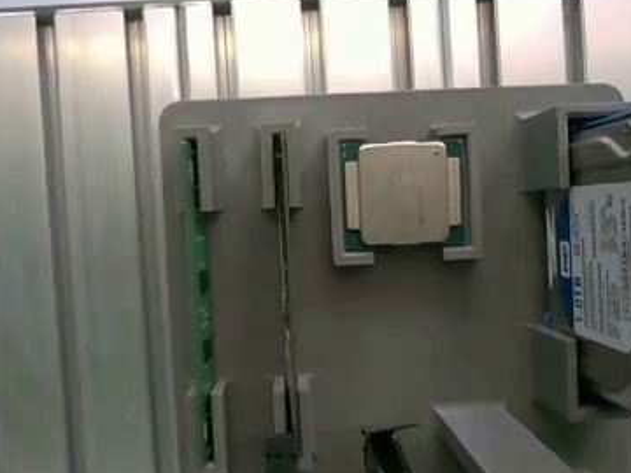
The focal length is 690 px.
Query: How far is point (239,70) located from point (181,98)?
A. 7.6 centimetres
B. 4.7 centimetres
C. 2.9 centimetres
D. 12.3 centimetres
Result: C
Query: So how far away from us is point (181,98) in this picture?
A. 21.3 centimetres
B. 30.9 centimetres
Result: B
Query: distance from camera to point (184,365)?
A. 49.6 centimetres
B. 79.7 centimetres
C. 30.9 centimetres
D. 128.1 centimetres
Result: C
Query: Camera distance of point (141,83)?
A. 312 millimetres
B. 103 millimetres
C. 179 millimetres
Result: A
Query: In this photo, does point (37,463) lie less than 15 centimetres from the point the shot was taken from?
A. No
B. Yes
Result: A
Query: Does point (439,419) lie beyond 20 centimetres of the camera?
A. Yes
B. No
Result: A
